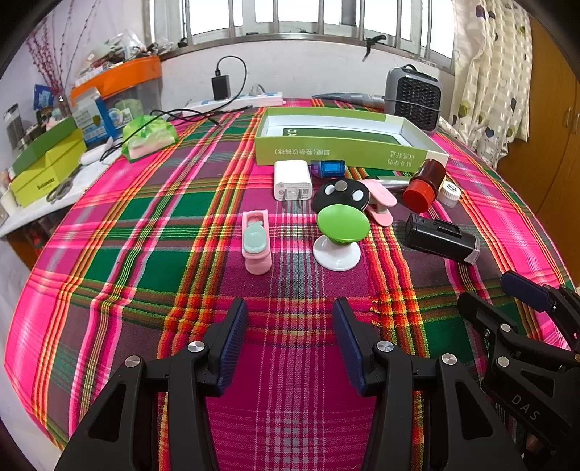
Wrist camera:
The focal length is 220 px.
Is there more horizontal room between the pink clip near 381,196 and the right edge of the photo than between it and the left edge?
No.

Hauling the white charger near 293,183 over to the pink clip near 381,196, which side of the white charger near 293,183 is the trailing side, left or right?
Left.

